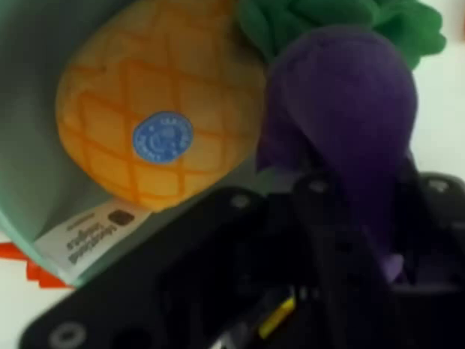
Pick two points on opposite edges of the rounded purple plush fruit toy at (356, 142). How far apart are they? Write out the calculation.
Real size ≈ 4.2 cm
Edges: (261, 130), (409, 150)
Apparent size = sqrt((409 - 261)^2 + (150 - 130)^2) = 149 px
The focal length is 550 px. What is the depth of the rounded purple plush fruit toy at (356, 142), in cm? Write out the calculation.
Depth = focal length * real size / apparent size = 550 * 4.2 / 149 = 15.5 cm
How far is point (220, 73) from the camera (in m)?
0.196
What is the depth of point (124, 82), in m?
0.194
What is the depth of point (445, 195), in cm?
12.4
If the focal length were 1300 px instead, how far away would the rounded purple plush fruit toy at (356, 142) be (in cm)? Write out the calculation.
Depth = focal length * real size / apparent size = 1300 * 4.2 / 149 = 36.6 cm
